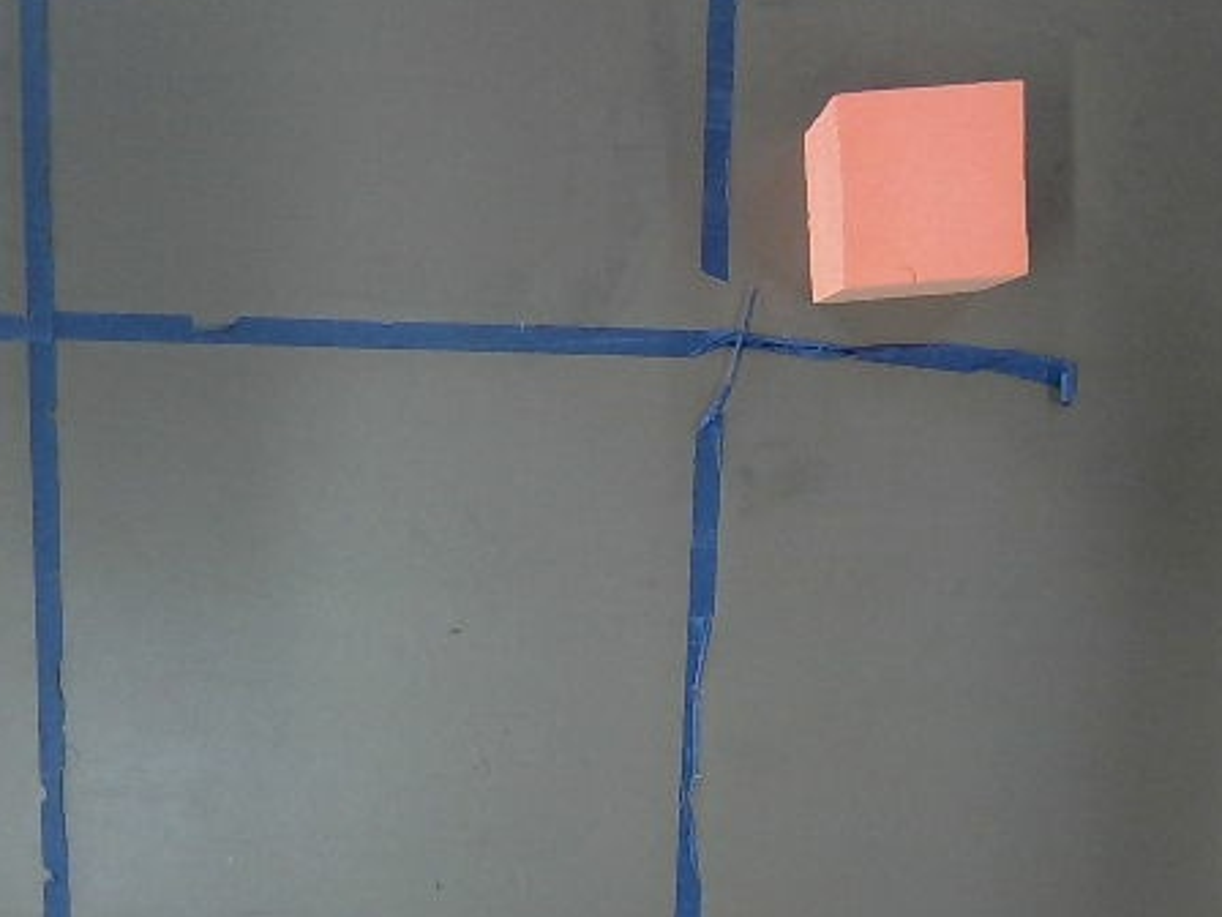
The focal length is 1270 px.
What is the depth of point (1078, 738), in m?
0.488
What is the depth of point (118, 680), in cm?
47.8
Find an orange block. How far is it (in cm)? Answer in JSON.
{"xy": [920, 165], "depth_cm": 39.9}
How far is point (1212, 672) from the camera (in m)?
0.486
